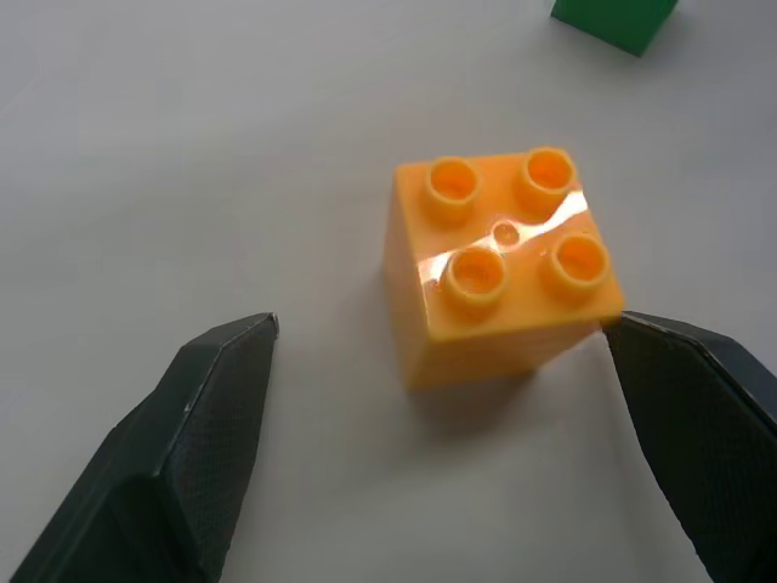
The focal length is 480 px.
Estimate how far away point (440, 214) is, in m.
0.082
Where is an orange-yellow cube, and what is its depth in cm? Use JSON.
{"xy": [500, 278], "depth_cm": 7.4}
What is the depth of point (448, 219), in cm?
8.3
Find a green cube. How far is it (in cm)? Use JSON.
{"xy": [627, 24], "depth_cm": 14.0}
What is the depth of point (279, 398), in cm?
9.7
